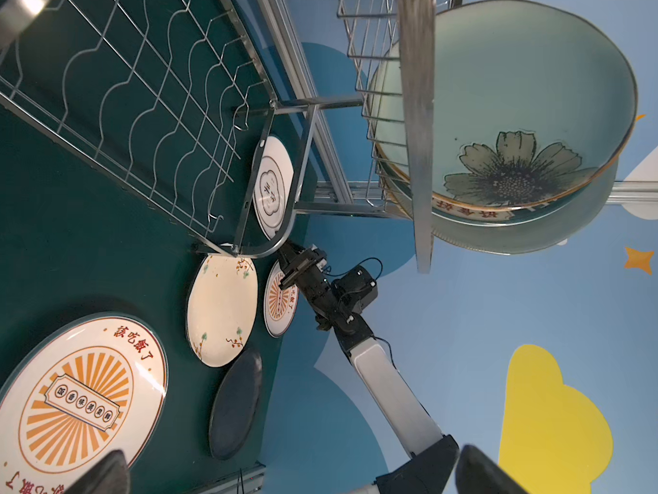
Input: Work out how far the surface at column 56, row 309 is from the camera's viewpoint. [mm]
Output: I'd estimate 285 mm.
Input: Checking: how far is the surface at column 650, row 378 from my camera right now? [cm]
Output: It's about 66 cm away.
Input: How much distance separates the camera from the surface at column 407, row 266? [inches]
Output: It's roughly 32 in from the lens.
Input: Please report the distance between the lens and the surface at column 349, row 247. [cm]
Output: It's roughly 86 cm from the lens.
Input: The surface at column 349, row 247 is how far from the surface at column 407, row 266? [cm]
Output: Close to 15 cm.
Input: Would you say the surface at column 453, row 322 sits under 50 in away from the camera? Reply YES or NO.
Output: YES
